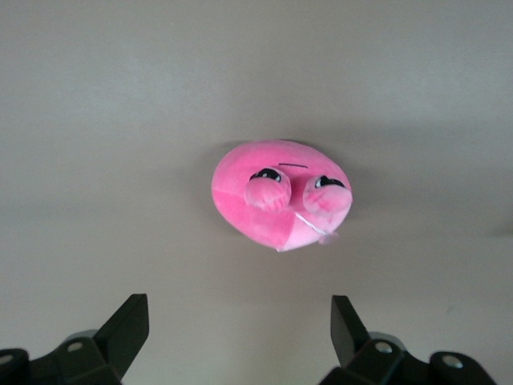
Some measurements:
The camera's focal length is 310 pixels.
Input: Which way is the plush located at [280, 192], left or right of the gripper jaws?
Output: right
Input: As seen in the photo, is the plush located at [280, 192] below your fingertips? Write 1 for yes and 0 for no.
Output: 0
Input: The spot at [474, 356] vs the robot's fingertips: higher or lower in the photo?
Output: lower
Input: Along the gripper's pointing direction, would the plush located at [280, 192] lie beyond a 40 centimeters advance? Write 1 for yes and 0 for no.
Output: 0
